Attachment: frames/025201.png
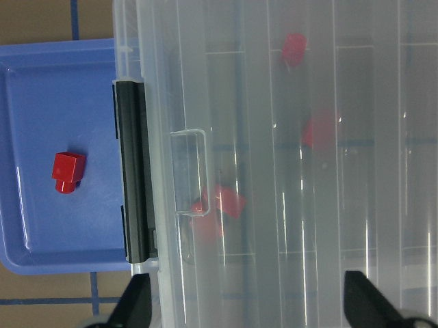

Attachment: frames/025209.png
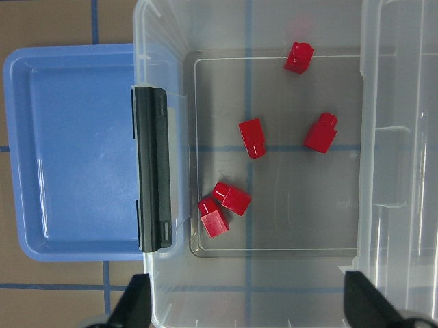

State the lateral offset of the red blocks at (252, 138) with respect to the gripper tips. right by 1.2 inches
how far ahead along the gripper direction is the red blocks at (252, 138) 12.4 inches
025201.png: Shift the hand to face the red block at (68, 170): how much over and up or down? left by 9.2 inches, then up by 0.6 inches
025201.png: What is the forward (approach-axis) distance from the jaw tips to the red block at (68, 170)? 11.7 inches
